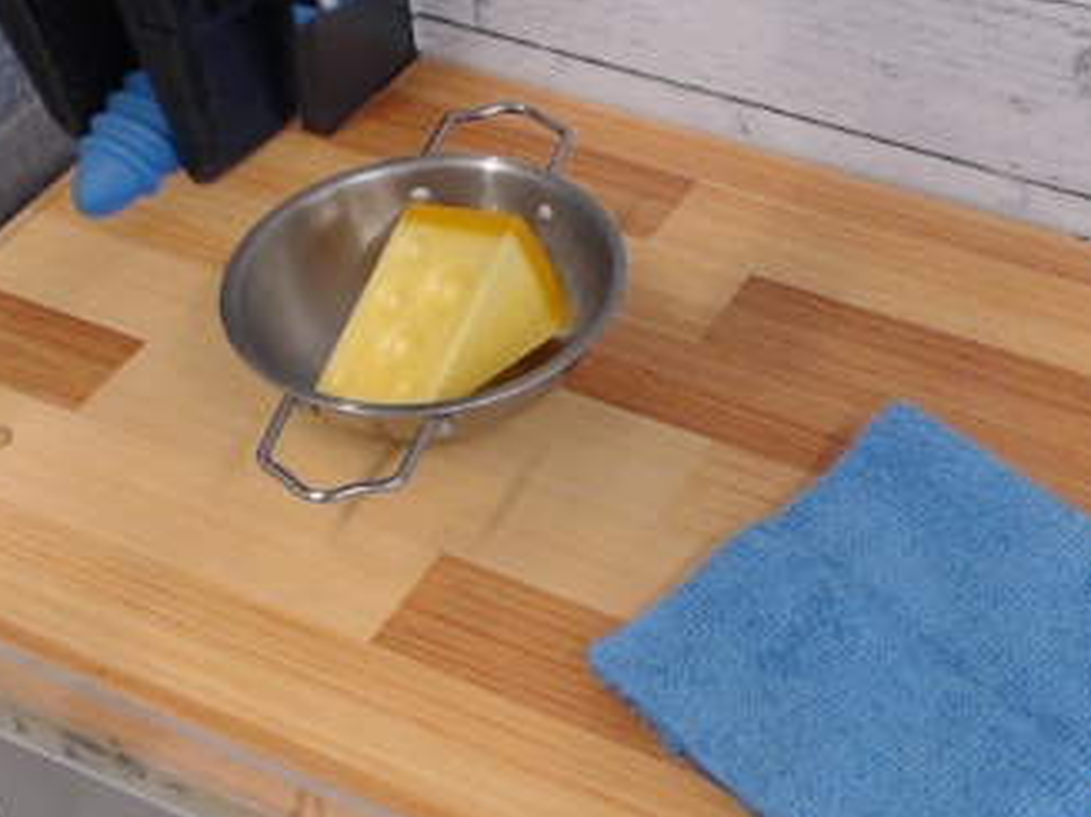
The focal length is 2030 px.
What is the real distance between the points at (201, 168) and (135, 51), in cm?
3.6
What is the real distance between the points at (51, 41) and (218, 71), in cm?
4.0
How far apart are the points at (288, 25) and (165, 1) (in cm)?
3.0
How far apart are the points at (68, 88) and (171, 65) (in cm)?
3.7
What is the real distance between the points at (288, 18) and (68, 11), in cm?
4.2
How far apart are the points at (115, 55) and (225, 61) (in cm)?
3.3
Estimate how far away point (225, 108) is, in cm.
35.2
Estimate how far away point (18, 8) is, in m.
0.358
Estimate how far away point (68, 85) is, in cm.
37.0
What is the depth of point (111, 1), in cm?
37.3
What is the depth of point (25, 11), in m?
0.358
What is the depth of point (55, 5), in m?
0.363
